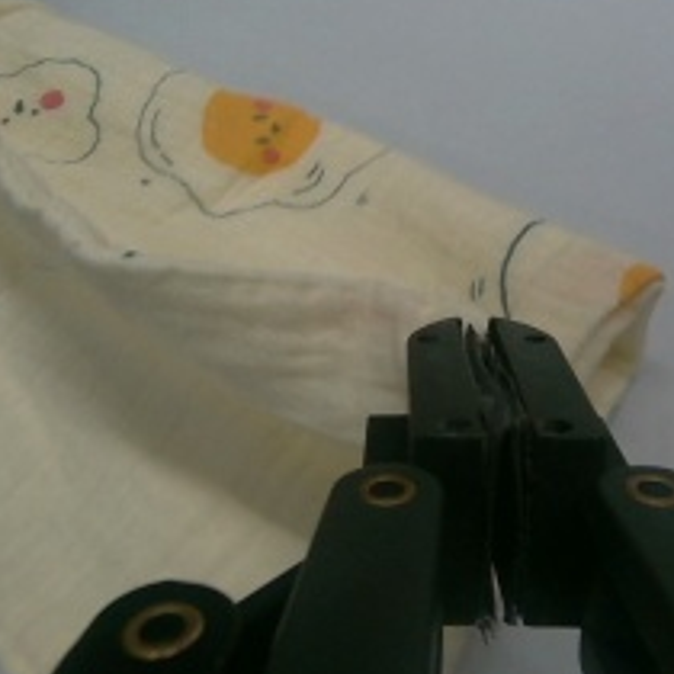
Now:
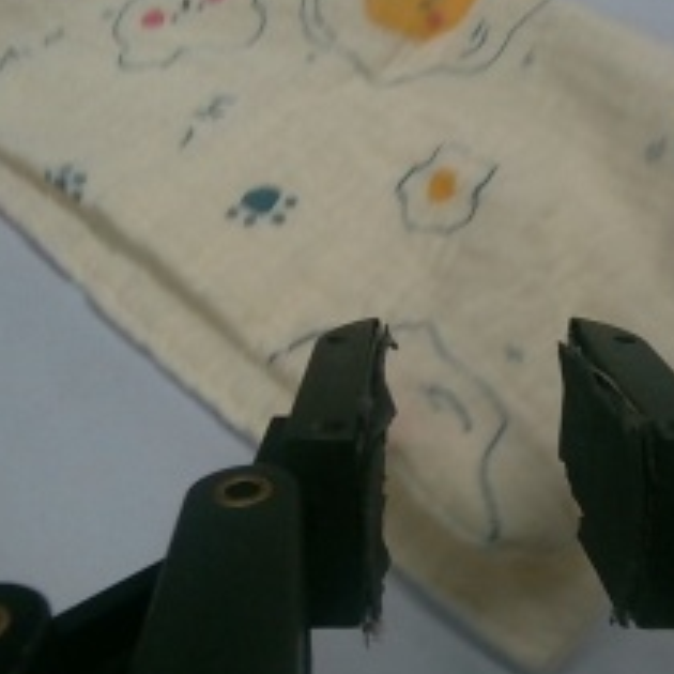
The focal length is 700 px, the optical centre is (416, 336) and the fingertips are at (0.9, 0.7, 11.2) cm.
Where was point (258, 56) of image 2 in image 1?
[91, 173]
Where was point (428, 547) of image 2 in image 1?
out of view
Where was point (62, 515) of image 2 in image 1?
out of view
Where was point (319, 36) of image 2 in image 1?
[154, 160]
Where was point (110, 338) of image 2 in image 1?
out of view
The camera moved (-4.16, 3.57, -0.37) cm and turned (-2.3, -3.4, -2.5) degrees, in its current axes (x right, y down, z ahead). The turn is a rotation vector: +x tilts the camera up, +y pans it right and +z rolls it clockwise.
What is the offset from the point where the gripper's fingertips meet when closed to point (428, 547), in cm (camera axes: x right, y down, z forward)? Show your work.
Match in image 1: out of view, so can't triangulate
Depth: about 11.8 cm
Right of the camera = (x - centre x) * depth / focal length = (428 - 416) * 11.8 / 700 = 0.2 cm
Down from the camera = (y - centre y) * depth / focal length = (547 - 336) * 11.8 / 700 = 3.6 cm
From the fingertips = (right, down, depth) - fingertips = (0.2, 3.6, 11.8) - (0.9, 0.7, 11.2) = (-0.7, 2.9, 0.6) cm
Would closing now pinch that exact spot? no
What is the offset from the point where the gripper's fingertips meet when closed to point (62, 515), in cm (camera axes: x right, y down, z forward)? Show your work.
Match in image 1: out of view, so can't triangulate
Depth: about 14.2 cm
Right of the camera = (x - centre x) * depth / focal length = (62 - 416) * 14.2 / 700 = -7.2 cm
Down from the camera = (y - centre y) * depth / focal length = (515 - 336) * 14.2 / 700 = 3.6 cm
From the fingertips = (right, down, depth) - fingertips = (-7.2, 3.6, 14.2) - (0.9, 0.7, 11.2) = (-8.1, 2.9, 3.0) cm
Would closing now pinch that exact spot? no
